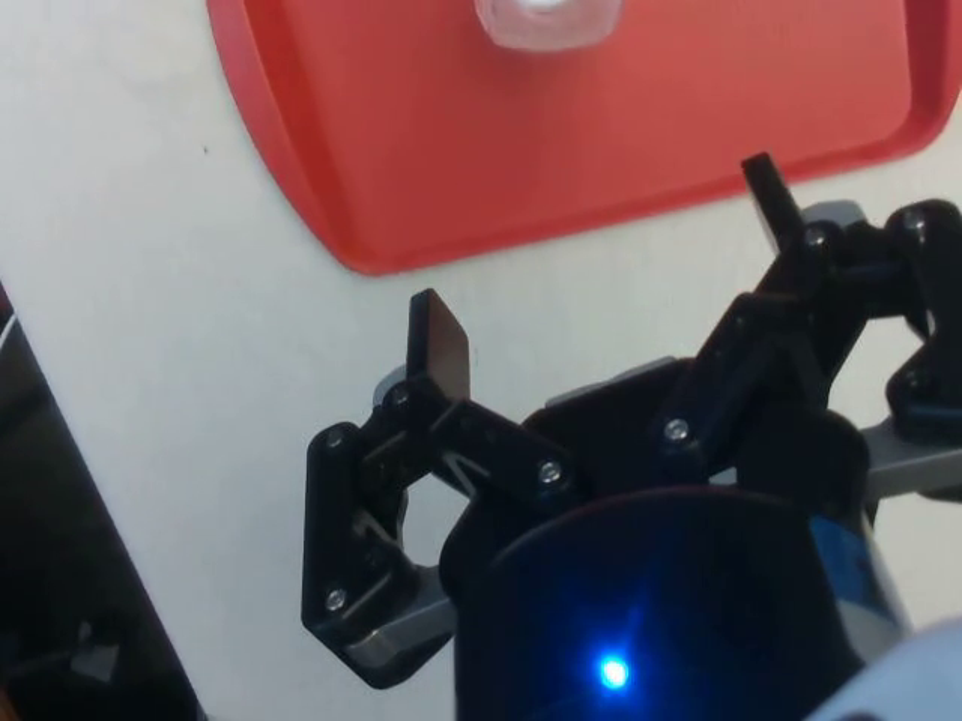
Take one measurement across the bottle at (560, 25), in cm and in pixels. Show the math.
True size: about 5.2 cm
Opposite edges: (483, 25), (615, 25)
Size in the image = 615 - 483 = 132 px
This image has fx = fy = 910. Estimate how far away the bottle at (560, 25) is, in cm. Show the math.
Depth = focal length * true size / size in the image = 910 * 5.2 / 132 = 35.8 cm
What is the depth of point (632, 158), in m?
0.522
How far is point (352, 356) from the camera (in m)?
0.590
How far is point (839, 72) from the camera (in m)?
0.495
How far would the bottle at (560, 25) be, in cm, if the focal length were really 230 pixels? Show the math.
Depth = focal length * true size / size in the image = 230 * 5.2 / 132 = 9.1 cm
